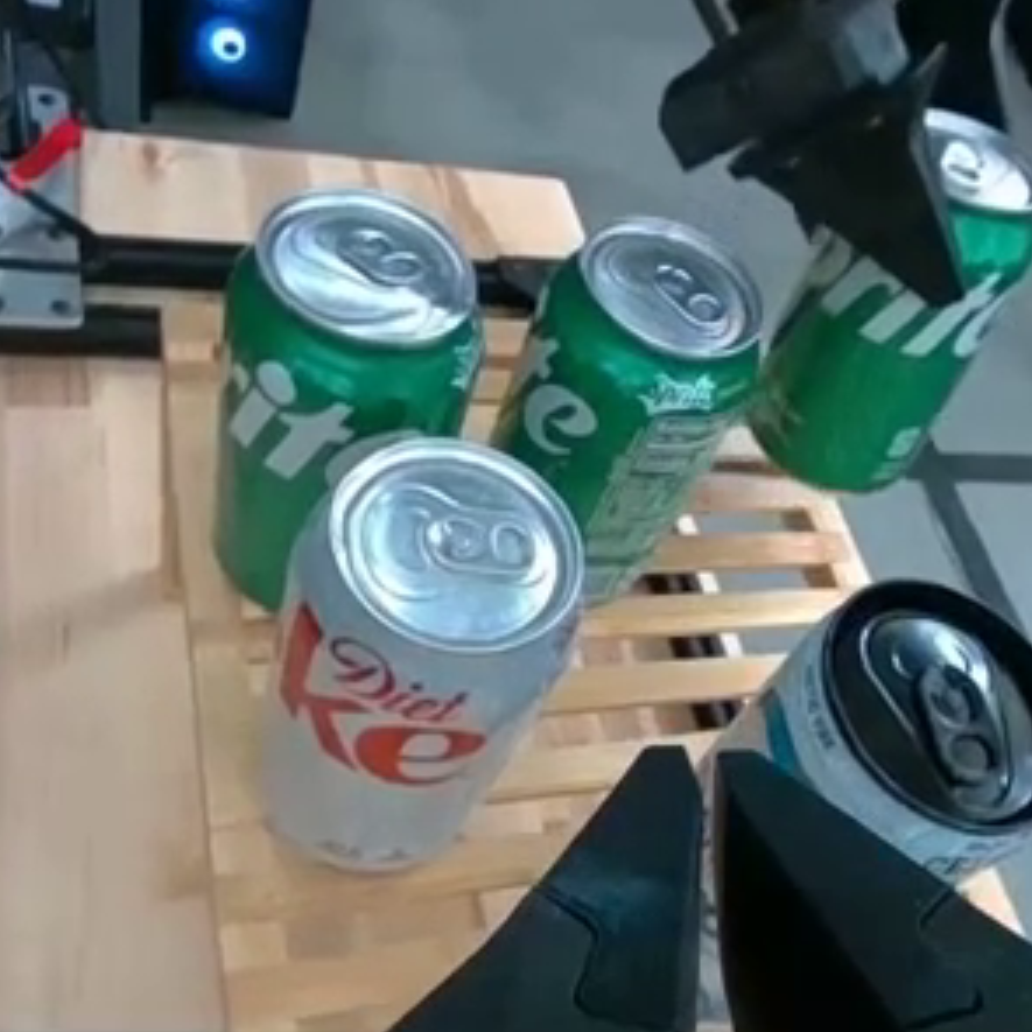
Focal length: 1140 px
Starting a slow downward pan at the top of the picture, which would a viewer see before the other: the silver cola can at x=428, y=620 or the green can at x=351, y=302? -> The green can.
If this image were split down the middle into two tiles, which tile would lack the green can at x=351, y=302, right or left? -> Right.
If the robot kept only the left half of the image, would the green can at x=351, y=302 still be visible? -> Yes.
